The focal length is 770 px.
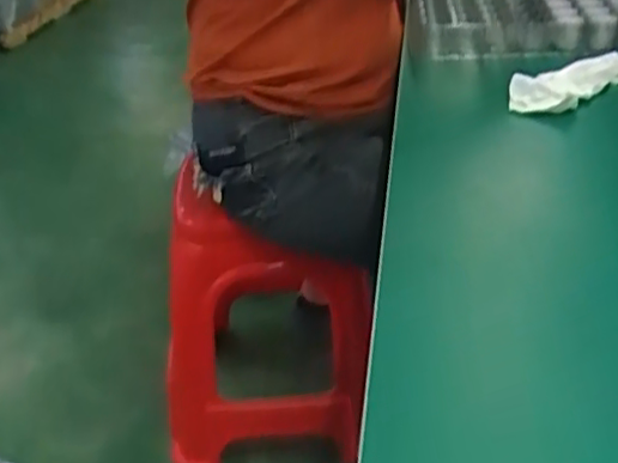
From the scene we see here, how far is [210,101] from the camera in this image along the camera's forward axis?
42.78 inches

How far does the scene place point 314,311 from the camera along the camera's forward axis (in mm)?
1344

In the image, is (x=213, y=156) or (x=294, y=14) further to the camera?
(x=213, y=156)

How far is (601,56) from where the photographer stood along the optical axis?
91.3 cm

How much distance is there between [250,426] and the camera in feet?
4.31

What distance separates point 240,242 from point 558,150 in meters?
0.54

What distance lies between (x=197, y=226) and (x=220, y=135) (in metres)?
0.20

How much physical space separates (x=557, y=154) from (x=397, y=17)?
0.43m

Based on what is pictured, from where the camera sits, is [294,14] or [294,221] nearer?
[294,14]

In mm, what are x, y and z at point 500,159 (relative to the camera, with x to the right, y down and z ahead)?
(194, -73, 788)

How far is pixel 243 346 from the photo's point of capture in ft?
4.83

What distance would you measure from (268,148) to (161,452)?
2.117 feet

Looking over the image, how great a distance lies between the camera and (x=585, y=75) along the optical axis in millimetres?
853

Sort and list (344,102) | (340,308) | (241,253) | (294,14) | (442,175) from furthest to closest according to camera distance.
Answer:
1. (340,308)
2. (241,253)
3. (344,102)
4. (294,14)
5. (442,175)

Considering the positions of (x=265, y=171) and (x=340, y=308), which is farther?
(x=340, y=308)

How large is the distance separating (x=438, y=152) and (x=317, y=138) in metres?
0.30

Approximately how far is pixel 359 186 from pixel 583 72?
308mm

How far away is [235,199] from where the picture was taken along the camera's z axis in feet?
3.63

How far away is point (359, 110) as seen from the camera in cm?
106.5

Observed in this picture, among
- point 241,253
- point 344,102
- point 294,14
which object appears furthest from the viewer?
point 241,253

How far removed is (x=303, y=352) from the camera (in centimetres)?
142.8

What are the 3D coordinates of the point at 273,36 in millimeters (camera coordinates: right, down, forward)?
(-43, -236, 933)

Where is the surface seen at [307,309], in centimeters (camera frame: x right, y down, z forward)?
(-0.3, 13.5, 134.6)
